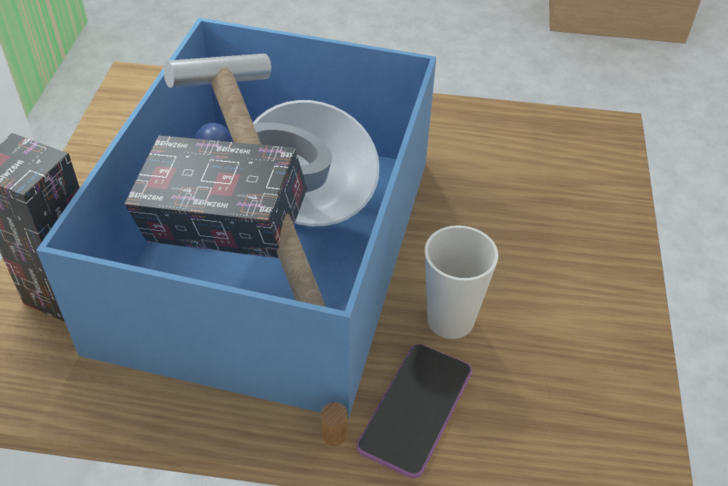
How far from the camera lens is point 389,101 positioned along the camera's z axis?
1.052 m

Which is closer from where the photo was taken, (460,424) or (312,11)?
(460,424)

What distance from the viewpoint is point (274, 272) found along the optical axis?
983 millimetres

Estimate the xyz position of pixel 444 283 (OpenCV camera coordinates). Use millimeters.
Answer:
(82, 41, 849)

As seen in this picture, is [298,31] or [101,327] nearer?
[101,327]

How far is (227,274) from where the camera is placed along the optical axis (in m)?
0.980

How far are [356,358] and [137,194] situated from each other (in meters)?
0.267

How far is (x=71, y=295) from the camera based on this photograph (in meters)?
0.819

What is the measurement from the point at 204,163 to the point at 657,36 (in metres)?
2.532

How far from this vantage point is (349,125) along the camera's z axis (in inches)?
39.47

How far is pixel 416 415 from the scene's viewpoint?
85.2cm

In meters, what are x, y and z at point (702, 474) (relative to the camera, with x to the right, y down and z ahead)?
(0.749, 0.511, 1.859)

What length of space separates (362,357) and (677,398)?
1.094 ft

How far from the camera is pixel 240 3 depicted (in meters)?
3.093

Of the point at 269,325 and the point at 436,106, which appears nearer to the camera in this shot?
the point at 269,325

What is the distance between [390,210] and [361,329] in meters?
0.126

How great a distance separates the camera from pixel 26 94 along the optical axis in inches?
102.75
